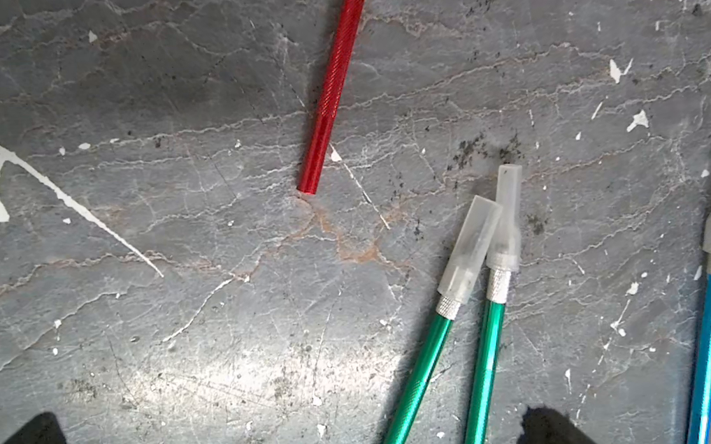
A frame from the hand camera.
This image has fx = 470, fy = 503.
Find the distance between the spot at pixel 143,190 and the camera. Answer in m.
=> 0.158 meters
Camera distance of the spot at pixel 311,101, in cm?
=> 17.1 centimeters
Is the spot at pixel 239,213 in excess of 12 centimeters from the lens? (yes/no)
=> yes
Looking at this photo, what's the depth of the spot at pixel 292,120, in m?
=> 0.170 meters
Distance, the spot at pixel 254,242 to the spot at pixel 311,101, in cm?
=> 5.4 centimeters
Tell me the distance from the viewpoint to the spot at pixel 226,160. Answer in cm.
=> 16.5 centimeters
